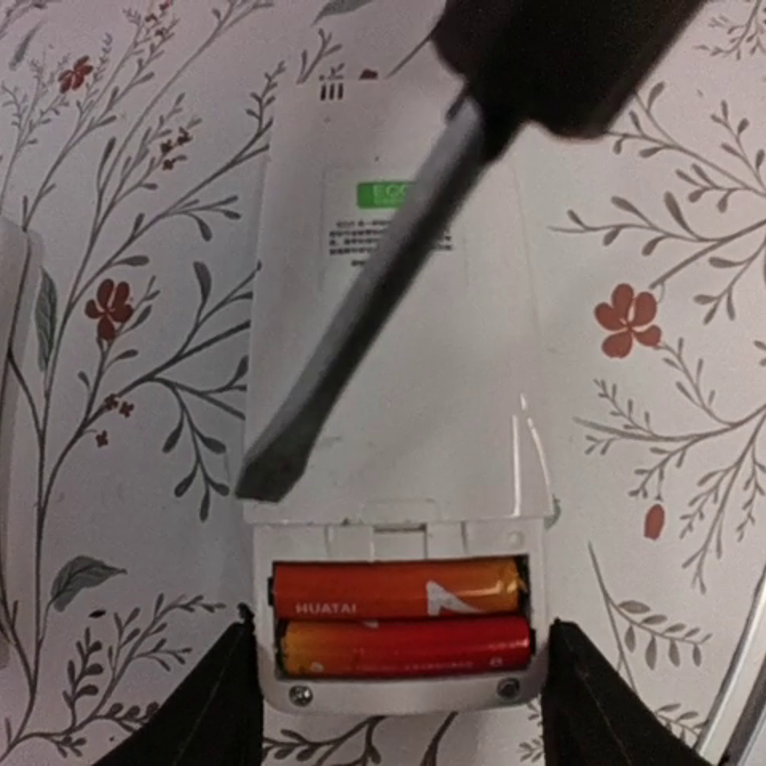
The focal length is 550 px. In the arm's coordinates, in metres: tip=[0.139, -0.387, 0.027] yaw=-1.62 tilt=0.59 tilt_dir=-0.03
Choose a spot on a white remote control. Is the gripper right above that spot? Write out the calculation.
White remote control: pixel (446, 375)
Spot straight below the gripper: (402, 651)
Offset right in the picture: about 0.008 m
Offset up in the picture: about 0.051 m
Picture right, in the arm's axes = (cos(yaw), sin(yaw)) = (cos(-1.62), sin(-1.62)) = (-0.049, -0.999)
Picture up, in the arm's axes = (-sin(yaw), cos(yaw)) = (0.999, -0.049)
Move = offset right * picture right + offset up * picture up = 0.008 * (-0.049, -0.999) + 0.051 * (0.999, -0.049) = (0.051, -0.010) m
Target = tip + move = (0.139, -0.387) + (0.051, -0.010) = (0.190, -0.397) m
Distance to move = sqrt(0.051^2 + (-0.010)^2) = 0.052 m
Lined up (within 0.02 m)? 0.052 >= 0.02, so no
